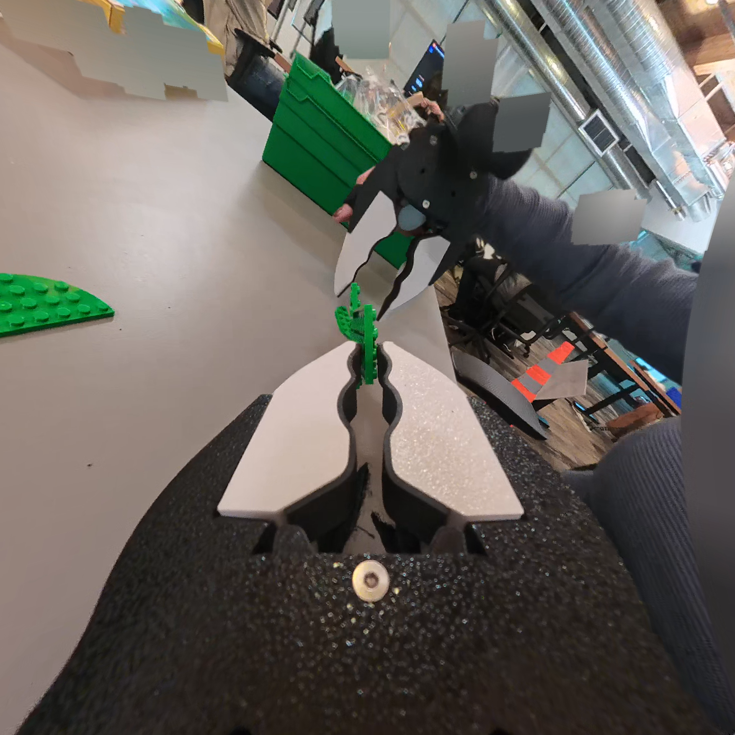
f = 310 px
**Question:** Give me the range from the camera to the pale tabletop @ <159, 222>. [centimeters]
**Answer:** approximately 23.0 cm

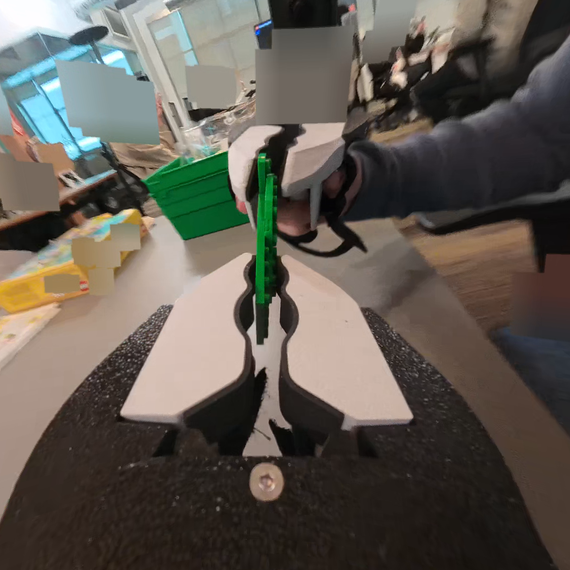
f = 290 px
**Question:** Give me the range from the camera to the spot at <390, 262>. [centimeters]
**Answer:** approximately 31.4 cm

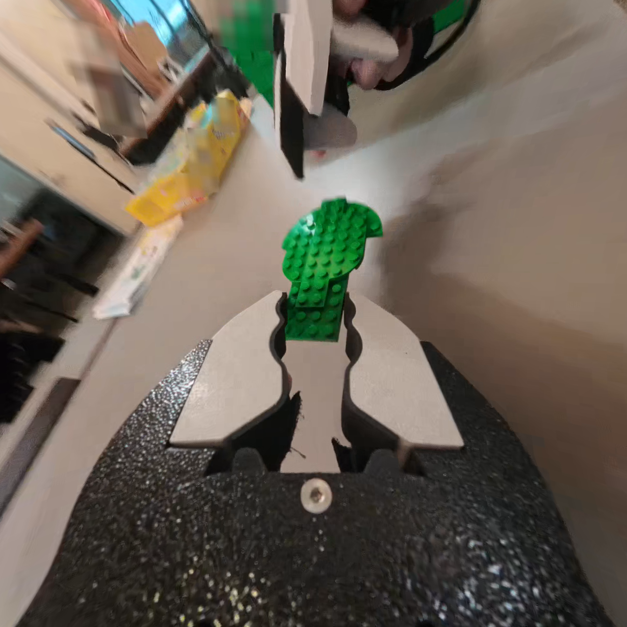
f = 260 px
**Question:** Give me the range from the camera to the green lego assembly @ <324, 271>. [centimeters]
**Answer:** approximately 13.4 cm

